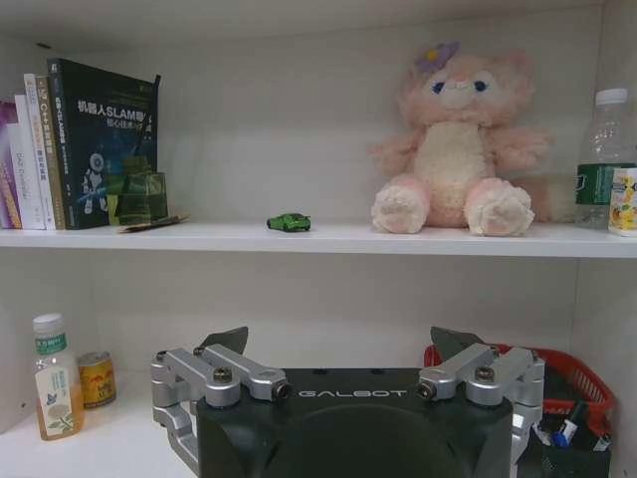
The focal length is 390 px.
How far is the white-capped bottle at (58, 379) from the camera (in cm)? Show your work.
Real size ≈ 20.9 cm
Opposite edges: (54, 313), (62, 438)
Size in pixels = √((62 − 54)² + (438 − 313)²) = 125 px
Depth = focal length × real size ÷ size in pixels = 390 × 20.9 ÷ 125 = 65.2 cm
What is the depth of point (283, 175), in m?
0.73
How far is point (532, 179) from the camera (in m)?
0.61
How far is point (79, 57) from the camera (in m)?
0.76
